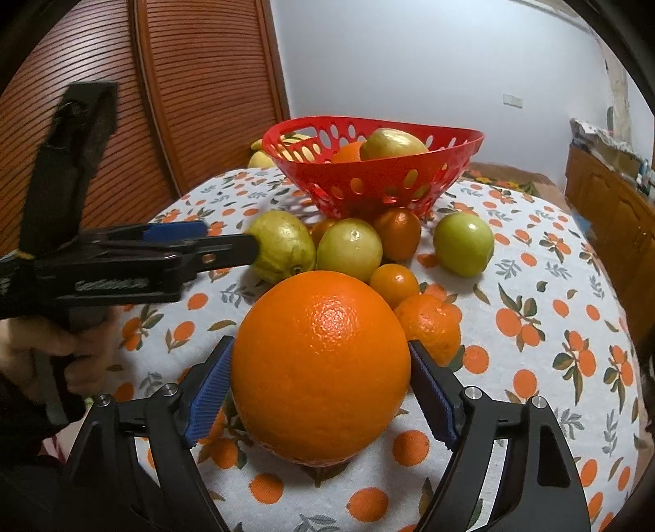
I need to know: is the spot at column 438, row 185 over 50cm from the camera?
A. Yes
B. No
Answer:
B.
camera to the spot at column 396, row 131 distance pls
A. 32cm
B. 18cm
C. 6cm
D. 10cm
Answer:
B.
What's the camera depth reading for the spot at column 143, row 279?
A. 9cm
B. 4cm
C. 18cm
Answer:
A.
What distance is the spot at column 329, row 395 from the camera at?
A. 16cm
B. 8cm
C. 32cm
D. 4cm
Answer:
B.
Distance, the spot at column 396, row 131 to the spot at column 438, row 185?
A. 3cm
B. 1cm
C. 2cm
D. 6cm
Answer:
D.
